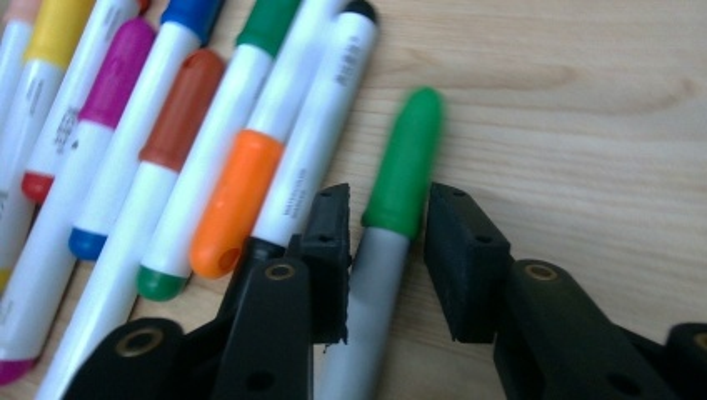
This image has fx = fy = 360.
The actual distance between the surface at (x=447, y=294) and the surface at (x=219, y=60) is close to 11.3 centimetres.
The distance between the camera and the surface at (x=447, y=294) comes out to 8.0 centimetres.
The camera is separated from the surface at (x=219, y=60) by 13.2 centimetres.
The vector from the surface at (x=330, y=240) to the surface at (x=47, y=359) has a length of 12.2 centimetres.
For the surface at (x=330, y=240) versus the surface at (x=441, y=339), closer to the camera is the surface at (x=330, y=240).
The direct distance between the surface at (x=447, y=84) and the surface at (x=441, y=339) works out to 8.3 centimetres.
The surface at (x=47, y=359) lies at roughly 12.6 centimetres from the camera.
